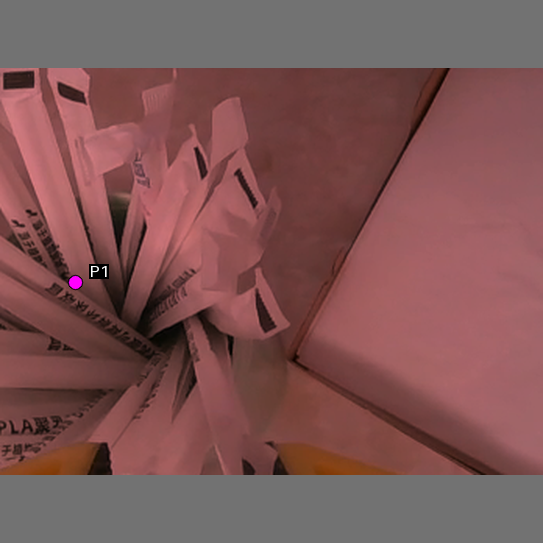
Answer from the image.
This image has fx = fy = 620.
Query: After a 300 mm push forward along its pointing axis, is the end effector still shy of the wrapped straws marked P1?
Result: No.
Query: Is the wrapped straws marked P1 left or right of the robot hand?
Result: Left.
